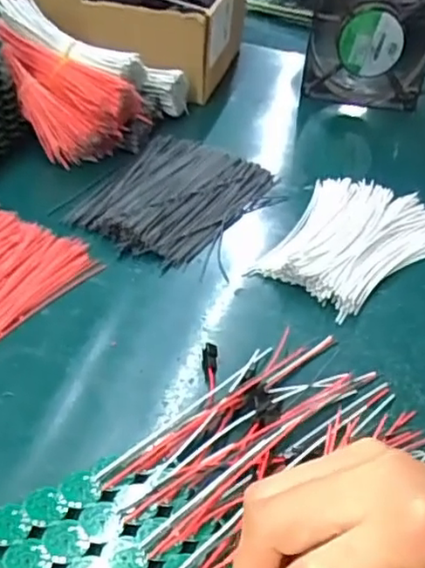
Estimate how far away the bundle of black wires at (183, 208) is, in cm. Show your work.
Opposite edges: (65, 219), (275, 180)
Physical size ≈ 16.9 cm
Size in pixels = √((275 − 65)² + (219 − 180)²) = 214 px
Focal length ≈ 630 px
Depth = focal length × physical size ÷ size in pixels = 630 × 16.9 ÷ 214 = 49.8 cm
